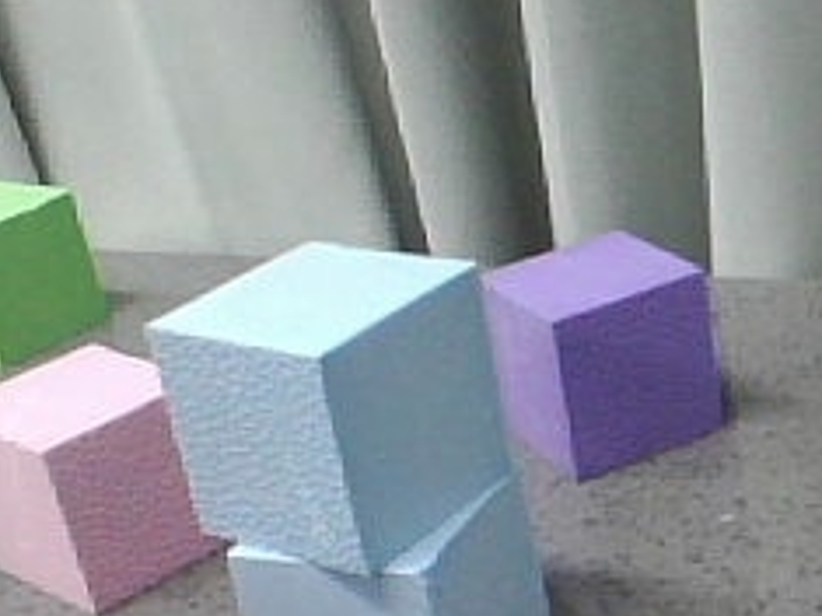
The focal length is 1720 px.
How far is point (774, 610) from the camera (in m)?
0.50
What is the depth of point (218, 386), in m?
0.42
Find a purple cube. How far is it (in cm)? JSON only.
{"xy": [603, 344], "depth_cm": 56.8}
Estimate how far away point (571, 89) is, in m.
0.74
